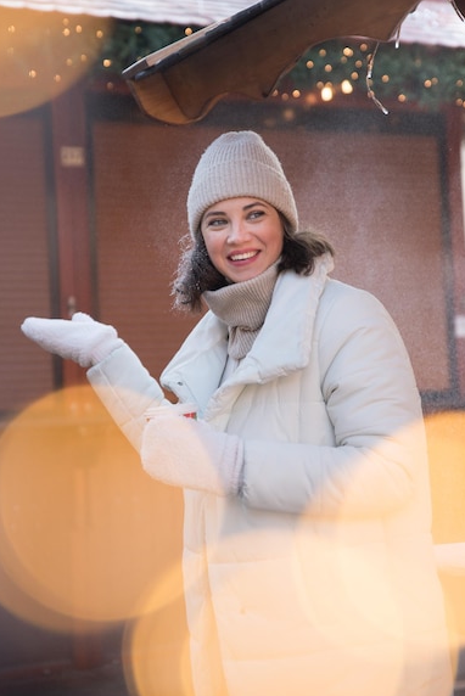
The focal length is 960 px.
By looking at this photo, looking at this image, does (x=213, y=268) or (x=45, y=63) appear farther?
(x=45, y=63)

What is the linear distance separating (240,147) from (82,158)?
288 centimetres

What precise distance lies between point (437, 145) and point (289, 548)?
4088 mm

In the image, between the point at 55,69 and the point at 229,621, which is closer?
the point at 229,621

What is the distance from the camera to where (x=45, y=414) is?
4988 mm

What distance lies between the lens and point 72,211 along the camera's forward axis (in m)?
5.12

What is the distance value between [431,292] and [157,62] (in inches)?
154

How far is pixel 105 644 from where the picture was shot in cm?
512

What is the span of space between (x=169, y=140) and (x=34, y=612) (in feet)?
8.70

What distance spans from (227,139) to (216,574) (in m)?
1.08

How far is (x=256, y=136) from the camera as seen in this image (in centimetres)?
246

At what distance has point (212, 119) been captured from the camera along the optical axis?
5344mm

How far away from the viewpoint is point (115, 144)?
519 centimetres

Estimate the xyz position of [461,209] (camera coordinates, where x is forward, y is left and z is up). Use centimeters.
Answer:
(574, -138, 83)

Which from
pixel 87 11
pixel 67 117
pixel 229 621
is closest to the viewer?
pixel 229 621

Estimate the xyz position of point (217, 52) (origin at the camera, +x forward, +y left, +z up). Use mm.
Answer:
(2037, 33, 631)

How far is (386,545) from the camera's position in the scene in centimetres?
208

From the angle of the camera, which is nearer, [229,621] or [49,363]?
[229,621]

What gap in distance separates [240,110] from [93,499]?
2.31 meters

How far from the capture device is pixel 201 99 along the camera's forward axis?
2.12 metres

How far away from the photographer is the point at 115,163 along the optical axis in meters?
5.21

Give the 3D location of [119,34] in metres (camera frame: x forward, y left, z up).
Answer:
(4.47, 0.53, 1.47)

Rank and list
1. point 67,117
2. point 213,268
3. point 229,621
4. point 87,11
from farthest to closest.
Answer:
point 67,117, point 87,11, point 213,268, point 229,621
